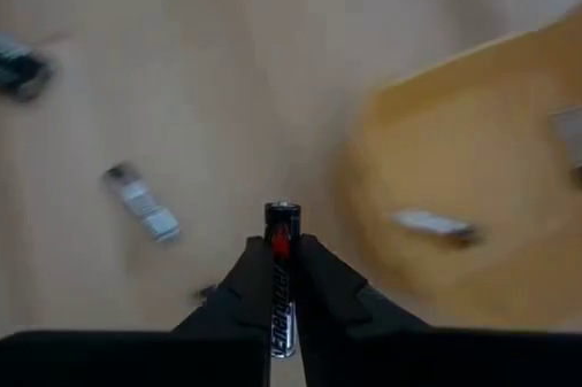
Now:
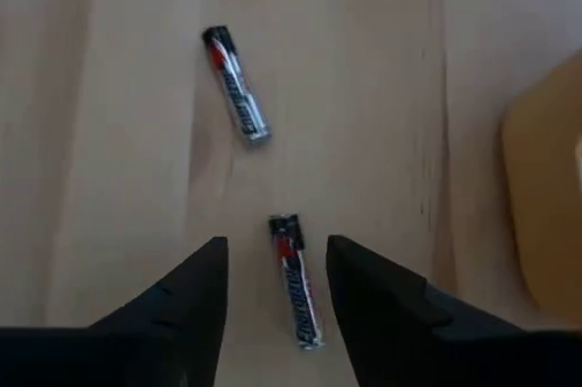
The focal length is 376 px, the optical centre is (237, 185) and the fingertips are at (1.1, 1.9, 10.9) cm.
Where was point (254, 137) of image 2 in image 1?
[161, 239]
